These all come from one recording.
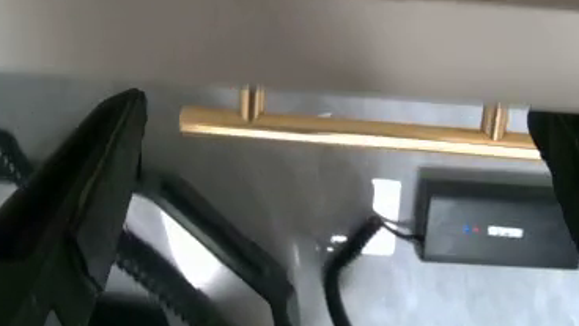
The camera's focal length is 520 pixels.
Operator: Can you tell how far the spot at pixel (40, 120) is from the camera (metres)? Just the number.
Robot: 0.655
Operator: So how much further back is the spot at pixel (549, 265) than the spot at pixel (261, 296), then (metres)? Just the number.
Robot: 0.187
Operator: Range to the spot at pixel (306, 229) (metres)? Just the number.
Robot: 0.707
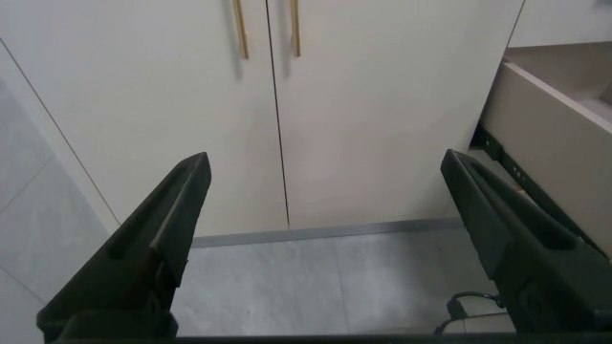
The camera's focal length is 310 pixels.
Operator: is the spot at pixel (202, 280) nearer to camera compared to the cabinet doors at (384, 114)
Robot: no
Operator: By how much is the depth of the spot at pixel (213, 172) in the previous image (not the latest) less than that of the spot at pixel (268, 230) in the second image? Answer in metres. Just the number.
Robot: 0.120
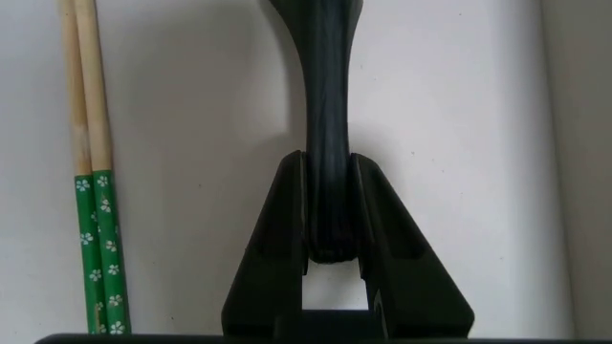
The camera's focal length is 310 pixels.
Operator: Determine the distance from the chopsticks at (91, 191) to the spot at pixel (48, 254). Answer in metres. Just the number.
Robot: 0.038
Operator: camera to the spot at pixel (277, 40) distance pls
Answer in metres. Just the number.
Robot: 0.152
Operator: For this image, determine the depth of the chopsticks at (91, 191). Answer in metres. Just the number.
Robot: 0.150
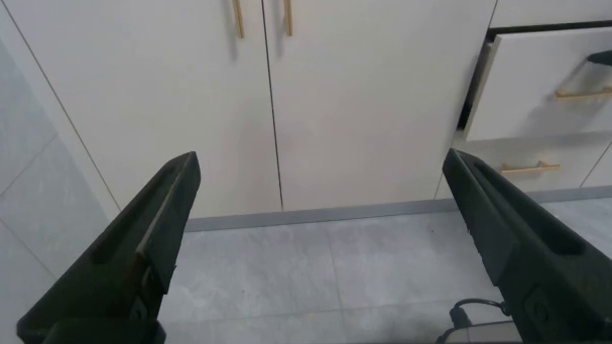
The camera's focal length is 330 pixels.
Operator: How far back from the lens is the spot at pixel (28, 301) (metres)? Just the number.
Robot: 0.553
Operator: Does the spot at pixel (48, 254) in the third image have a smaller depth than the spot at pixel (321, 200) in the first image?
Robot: yes
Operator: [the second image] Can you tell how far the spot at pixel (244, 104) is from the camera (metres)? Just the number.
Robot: 0.563
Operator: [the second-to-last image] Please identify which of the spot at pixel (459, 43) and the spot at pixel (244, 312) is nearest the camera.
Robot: spot at pixel (244, 312)
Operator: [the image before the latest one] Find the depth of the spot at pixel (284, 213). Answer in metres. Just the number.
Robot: 0.102
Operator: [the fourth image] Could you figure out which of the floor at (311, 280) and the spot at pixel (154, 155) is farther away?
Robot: floor at (311, 280)
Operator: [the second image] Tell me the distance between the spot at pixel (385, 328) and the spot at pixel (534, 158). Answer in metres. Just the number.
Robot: 0.479
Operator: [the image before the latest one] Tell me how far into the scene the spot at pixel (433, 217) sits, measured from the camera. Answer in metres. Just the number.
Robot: 0.147
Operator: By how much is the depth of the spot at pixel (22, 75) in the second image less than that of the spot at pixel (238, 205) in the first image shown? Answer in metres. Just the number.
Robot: 0.204
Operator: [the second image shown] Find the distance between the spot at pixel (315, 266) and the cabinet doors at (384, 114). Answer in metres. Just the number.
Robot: 0.464
